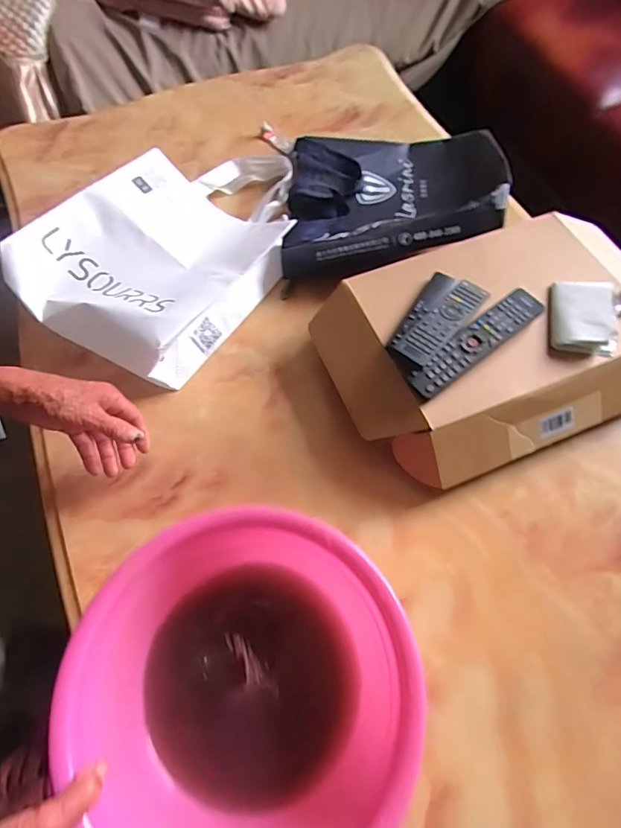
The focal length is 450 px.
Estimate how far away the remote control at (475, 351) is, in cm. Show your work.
Opposite edges: (413, 390), (534, 296)
True size parallel to the image plane ≈ 19.3 cm
Apparent size = √((534 - 413)² + (390 - 296)²) = 153 px
Distance = focal length × true size / apparent size = 450 × 19.3 / 153 = 56.8 cm
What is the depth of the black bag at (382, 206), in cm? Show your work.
Opposite edges: (288, 209), (508, 201)
True size parallel to the image plane ≈ 37.0 cm
Apparent size = √((508 - 288)² + (209 - 201)²) = 220 px
Distance = focal length × true size / apparent size = 450 × 37.0 / 220 = 75.7 cm
